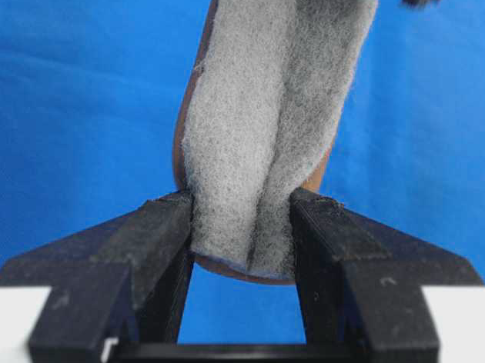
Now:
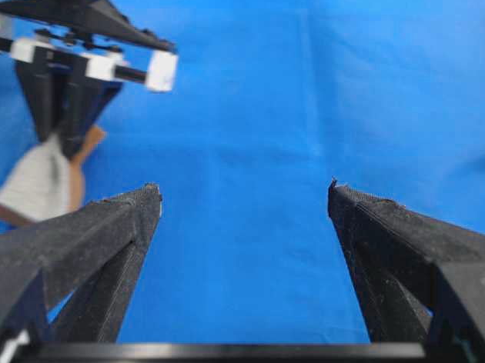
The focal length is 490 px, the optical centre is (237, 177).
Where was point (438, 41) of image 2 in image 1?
out of view
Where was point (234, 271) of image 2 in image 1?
[229, 309]
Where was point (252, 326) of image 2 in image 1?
out of view
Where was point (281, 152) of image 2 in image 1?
hidden
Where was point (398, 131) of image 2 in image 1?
[471, 140]
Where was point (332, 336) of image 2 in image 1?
out of view
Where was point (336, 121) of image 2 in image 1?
[394, 111]
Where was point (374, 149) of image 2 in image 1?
[436, 162]
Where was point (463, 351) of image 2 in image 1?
on the gripper
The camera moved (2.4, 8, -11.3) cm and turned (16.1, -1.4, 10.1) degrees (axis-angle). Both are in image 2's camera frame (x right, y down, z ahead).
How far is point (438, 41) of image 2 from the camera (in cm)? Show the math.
In image 1: out of view, so can't triangulate
Estimated depth ≈ 50.9 cm
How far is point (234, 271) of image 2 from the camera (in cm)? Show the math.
In image 1: (229, 309)
Lens distortion: small
Without the rotation = (229, 309) rotated by (-16.1, 1.4, -10.1) degrees = (280, 471)
Shift in y = 471 − 271 = 200 px
Pixels from centre = 471 − 177 = 294 px
Depth = (focal length × move down − pixels from centre × move ahead) / shift = (490 × 8 − 294 × (-11.3)) / 200 = (3920 − (-3322.2)) / 200 = 7242.2 / 200 = 36.2 cm
